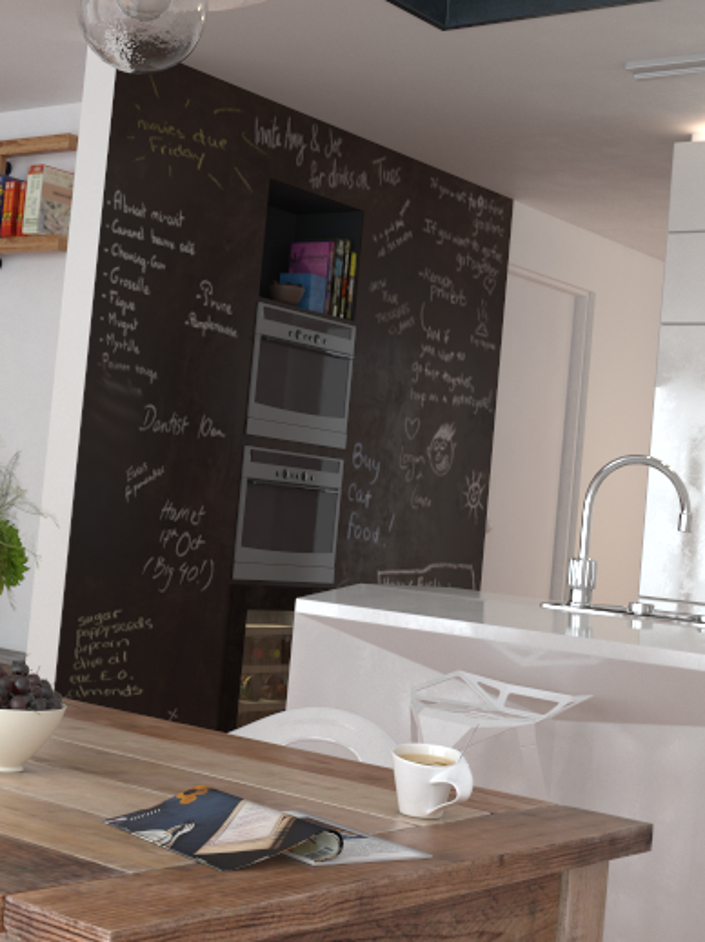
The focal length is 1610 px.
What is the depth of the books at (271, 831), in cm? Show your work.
Edge pixels: (108, 821), (422, 854)
True size ≈ 32.6 cm
Size in pixels = √((422 − 108)² + (854 − 821)²) = 316 px
Distance from the camera = focal length × true size ÷ size in pixels = 1610 × 32.6 ÷ 316 = 166.1 cm
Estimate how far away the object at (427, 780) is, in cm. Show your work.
Edge pixels: (394, 780), (473, 780)
True size ≈ 9.2 cm
Size in pixels = 473 − 394 = 79 px
Distance from the camera = focal length × true size ÷ size in pixels = 1610 × 9.2 ÷ 79 = 187.5 cm
